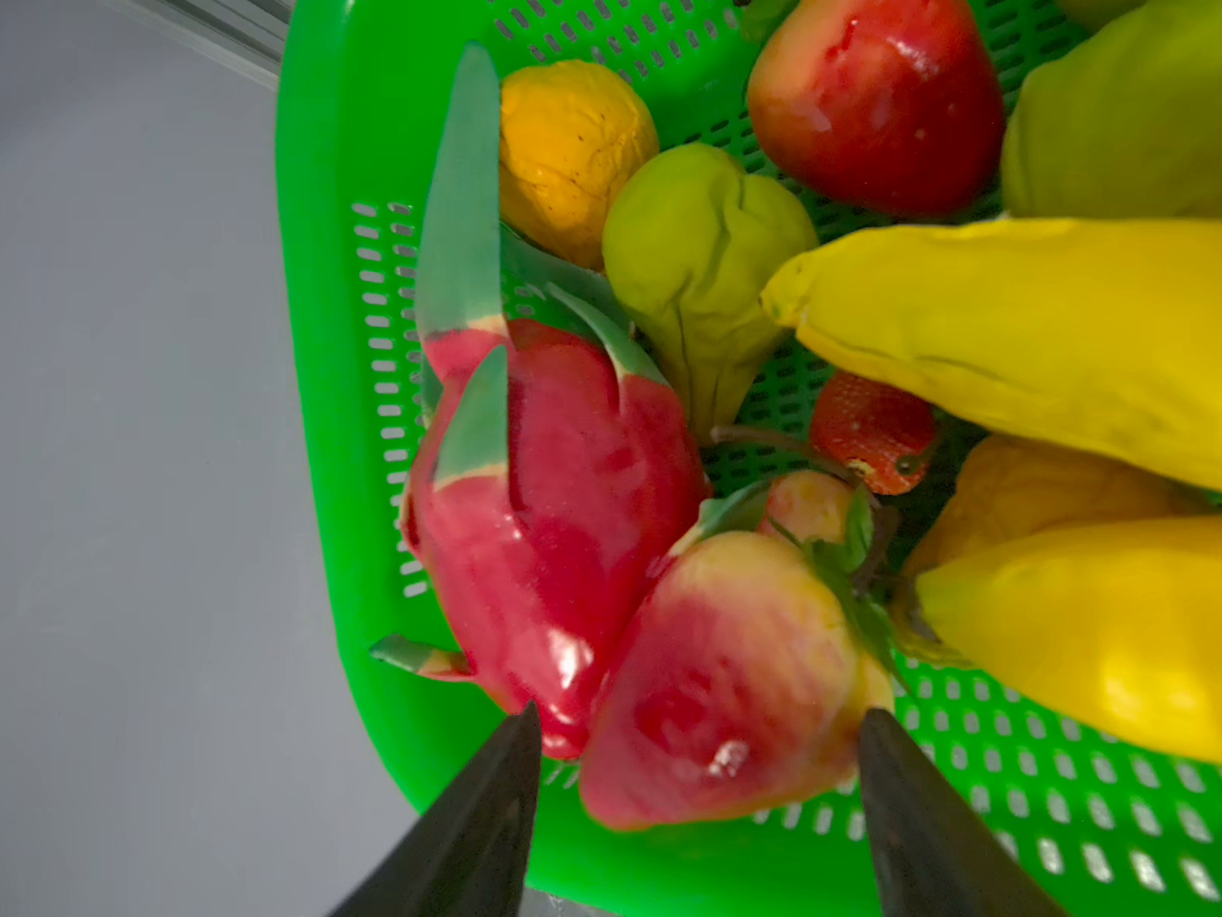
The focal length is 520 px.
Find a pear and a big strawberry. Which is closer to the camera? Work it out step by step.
Pear: pixel (690, 261), depth ≈ 14.3 cm
Big strawberry: pixel (728, 684), depth ≈ 10.0 cm
Comparison: 10.0 < 14.3
Answer: big strawberry
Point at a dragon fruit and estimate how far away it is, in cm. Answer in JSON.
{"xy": [547, 508], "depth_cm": 12.7}
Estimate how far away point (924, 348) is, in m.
0.078
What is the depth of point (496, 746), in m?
0.082
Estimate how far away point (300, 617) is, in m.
0.272
